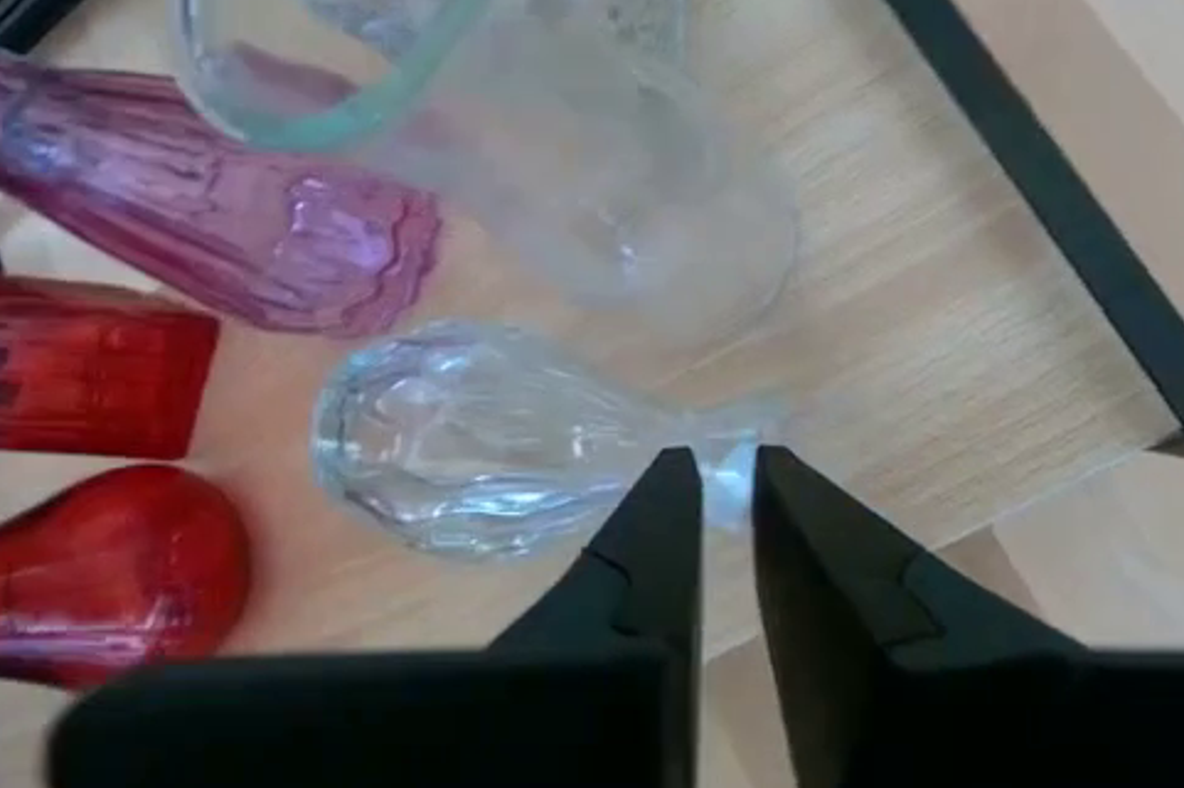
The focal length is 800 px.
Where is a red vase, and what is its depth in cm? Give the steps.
Location: (23, 363)
Opposite edges: (21, 448), (38, 279)
Size in pixels = sqrt((38 - 21)^2 + (448 - 279)^2) = 170 px
Physical size ≈ 5.2 cm
Distance from the camera = focal length * physical size / size in pixels = 800 * 5.2 / 170 = 24.5 cm
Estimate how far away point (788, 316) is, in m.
0.211
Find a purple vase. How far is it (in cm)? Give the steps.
Location: (279, 235)
Opposite edges: (94, 244), (166, 79)
Size in pixels = sqrt((166 - 94)^2 + (244 - 79)^2) = 180 px
Physical size ≈ 4.2 cm
Distance from the camera = focal length * physical size / size in pixels = 800 * 4.2 / 180 = 18.7 cm
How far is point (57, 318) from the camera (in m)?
0.239
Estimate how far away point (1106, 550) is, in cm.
30.4
